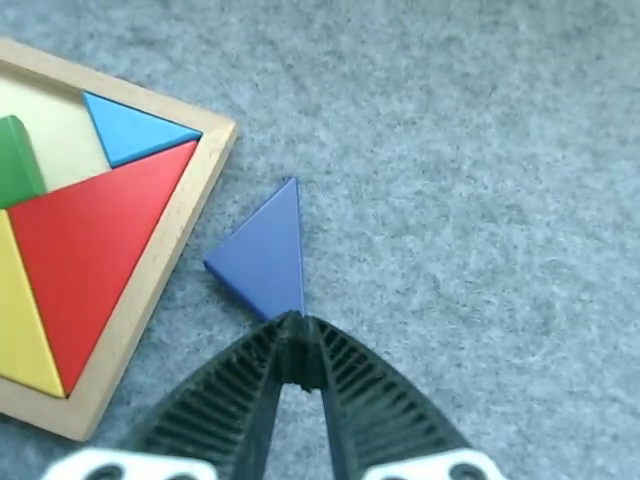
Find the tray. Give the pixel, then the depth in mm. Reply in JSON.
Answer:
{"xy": [155, 265], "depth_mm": 154}

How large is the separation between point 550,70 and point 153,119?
17.4cm

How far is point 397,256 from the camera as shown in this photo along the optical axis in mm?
173

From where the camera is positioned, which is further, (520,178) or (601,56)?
(601,56)

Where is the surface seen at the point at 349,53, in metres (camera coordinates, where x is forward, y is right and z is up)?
(0.198, 0.007, 0.082)

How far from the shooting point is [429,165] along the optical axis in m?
0.19

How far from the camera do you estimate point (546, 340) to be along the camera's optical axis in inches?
6.63

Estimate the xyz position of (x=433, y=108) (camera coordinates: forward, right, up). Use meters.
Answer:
(0.194, 0.043, 0.057)

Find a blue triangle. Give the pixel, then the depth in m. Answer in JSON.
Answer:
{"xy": [265, 259], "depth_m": 0.157}

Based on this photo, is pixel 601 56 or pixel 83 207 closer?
pixel 83 207

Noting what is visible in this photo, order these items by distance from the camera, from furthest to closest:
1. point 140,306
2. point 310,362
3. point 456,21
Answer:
point 456,21 → point 140,306 → point 310,362

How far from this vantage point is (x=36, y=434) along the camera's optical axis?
143 millimetres

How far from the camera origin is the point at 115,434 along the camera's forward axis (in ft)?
0.48

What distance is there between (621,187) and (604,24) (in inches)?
3.44

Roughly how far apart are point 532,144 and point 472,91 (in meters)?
0.04

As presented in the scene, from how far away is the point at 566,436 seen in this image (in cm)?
15.9

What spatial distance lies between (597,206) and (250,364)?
0.522 ft

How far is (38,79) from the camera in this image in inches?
6.86

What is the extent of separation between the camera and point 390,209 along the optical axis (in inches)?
7.01
